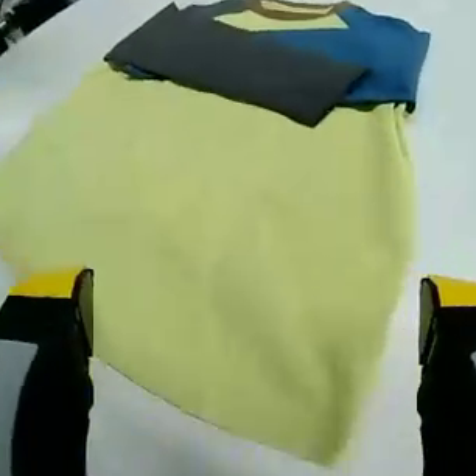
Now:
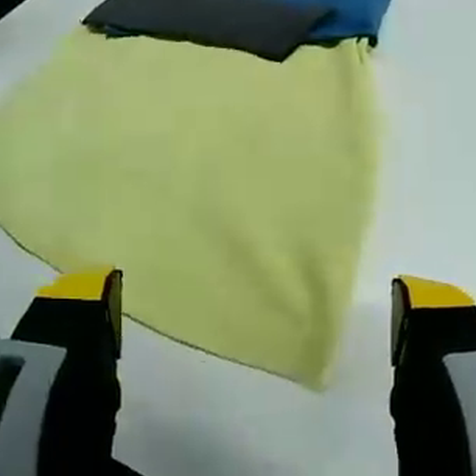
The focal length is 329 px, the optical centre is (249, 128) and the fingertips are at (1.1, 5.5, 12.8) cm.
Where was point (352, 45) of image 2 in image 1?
[388, 111]
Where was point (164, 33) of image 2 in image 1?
[189, 81]
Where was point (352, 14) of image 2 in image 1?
[389, 76]
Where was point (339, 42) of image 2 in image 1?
[376, 107]
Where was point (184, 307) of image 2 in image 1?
[191, 381]
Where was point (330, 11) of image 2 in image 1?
[366, 71]
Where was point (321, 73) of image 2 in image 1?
[355, 141]
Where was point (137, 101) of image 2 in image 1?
[160, 161]
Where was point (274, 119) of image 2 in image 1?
[304, 195]
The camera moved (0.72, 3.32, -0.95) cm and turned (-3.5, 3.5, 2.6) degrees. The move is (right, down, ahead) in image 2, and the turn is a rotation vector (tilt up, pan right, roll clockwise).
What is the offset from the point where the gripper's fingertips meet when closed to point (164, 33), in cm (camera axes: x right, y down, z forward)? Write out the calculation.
In image 1: (189, 81)
Lens distortion: too large to triangulate
Depth ≈ 30.7 cm
Right of the camera ≈ -8.4 cm
Down from the camera ≈ -9.4 cm
Offset = (right, down, depth) - fingertips = (-8.4, -9.4, 30.7) - (1.1, 5.5, 12.8) = (-9.5, -14.9, 17.9) cm
Would the fingertips close on that exact spot? no
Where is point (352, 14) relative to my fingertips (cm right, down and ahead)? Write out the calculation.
In image 1: (389, 76)
Lens distortion: too large to triangulate
Depth ≈ 27.8 cm
Right of the camera ≈ 9.5 cm
Down from the camera ≈ -10.5 cm
Offset = (right, down, depth) - fingertips = (9.5, -10.5, 27.8) - (1.1, 5.5, 12.8) = (8.4, -16.0, 15.0) cm
Would the fingertips close on that exact spot? no
